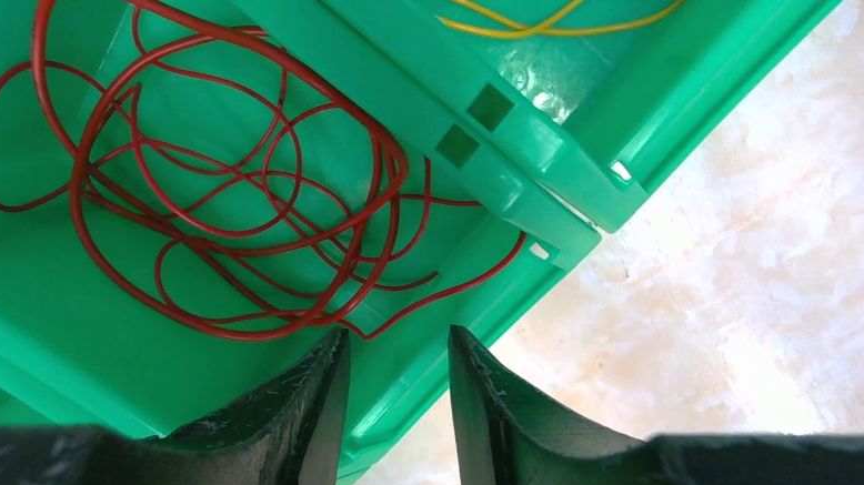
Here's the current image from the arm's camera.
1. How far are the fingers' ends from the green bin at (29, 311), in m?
0.104
